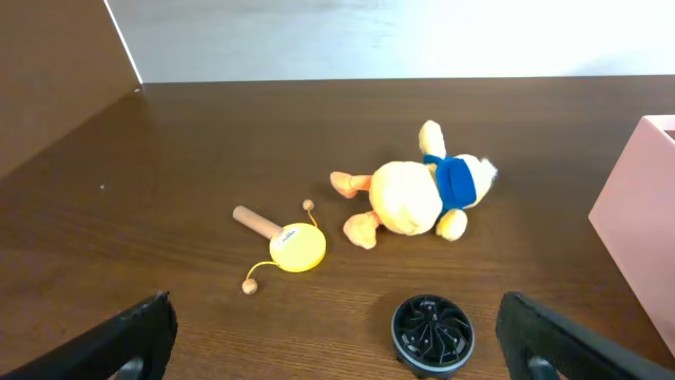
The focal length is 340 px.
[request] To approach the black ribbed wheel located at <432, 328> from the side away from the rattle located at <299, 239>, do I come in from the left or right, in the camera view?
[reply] right
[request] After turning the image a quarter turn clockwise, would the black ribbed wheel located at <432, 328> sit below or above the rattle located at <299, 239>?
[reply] below
